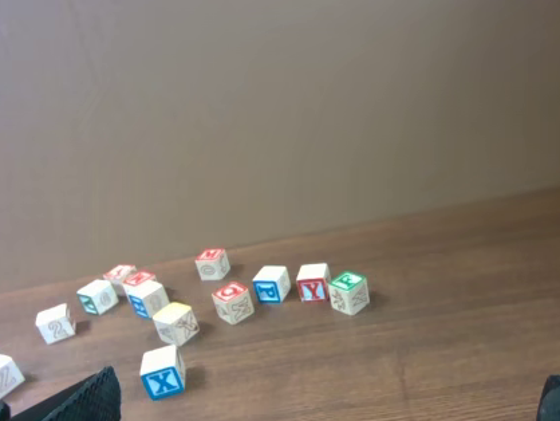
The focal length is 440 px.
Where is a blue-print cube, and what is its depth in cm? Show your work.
Position in the image: (162, 366)
Opposite edges: (156, 350), (170, 395)
Span in the image = √((170 - 156)² + (395 - 350)²) = 47 px
Physical span ≈ 4.0 cm
Distance from the camera = focal length · physical span / span in the image = 440 · 4.0 / 47 = 37.4 cm
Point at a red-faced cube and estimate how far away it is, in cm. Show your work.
Position in the image: (314, 275)
Opposite edges: (312, 264), (312, 301)
Span in the image = 301 - 264 = 37 px
Physical span ≈ 3.9 cm
Distance from the camera = focal length · physical span / span in the image = 440 · 3.9 / 37 = 46.4 cm
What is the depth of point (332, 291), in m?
0.441
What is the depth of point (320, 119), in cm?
57.0
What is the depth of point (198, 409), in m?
0.356
